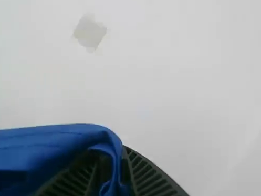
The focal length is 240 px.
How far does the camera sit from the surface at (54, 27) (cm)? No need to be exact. The depth is 52 cm.
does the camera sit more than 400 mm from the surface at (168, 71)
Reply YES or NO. YES
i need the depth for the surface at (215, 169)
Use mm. I'd say 679 mm.
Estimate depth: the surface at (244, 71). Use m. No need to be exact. It's 0.62 m away.
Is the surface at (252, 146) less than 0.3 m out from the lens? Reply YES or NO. NO
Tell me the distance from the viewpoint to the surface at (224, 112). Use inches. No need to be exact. Estimated at 25 in.
